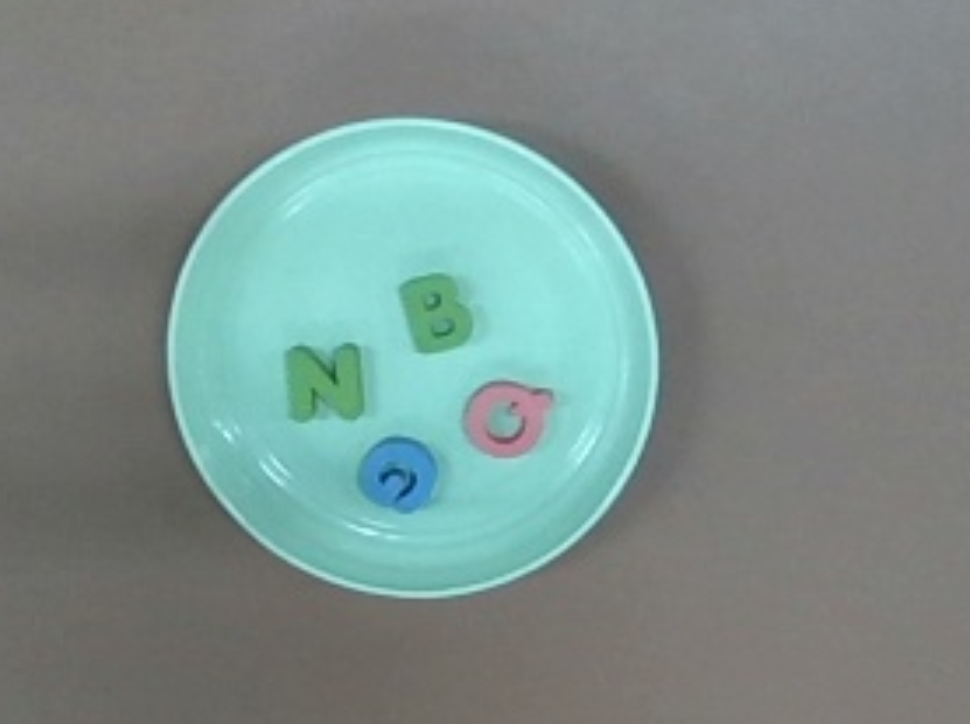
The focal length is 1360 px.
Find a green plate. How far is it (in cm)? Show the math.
Position in the image: (232, 288)
Edges: (166, 358), (660, 358)
Span in the image = 660 - 166 = 494 px
Physical span ≈ 19.9 cm
Depth = focal length * physical span / span in the image = 1360 * 19.9 / 494 = 54.8 cm
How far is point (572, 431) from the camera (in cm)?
57.3
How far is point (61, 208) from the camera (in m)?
0.558
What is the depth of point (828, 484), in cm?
58.1
